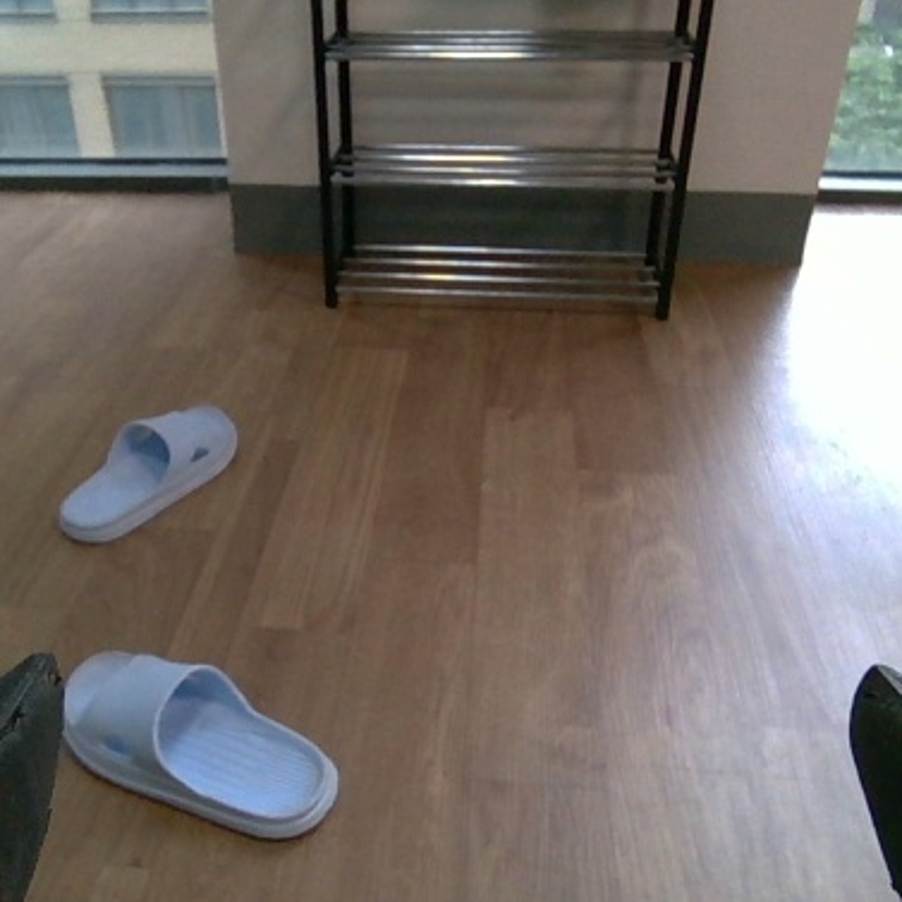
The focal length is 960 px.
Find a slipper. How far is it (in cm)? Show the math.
Position in the image: (154, 726)
Opposite edges: (176, 805), (225, 678)
Apparent size = sqrt((225 - 176)^2 + (805 - 678)^2) = 136 px
Real size ≈ 9.9 cm
Depth = focal length * real size / apparent size = 960 * 9.9 / 136 = 69.9 cm
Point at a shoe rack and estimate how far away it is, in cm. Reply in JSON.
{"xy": [632, 271], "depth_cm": 157.4}
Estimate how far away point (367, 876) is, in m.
0.66
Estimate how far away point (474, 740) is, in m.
0.75
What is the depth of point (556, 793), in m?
0.71
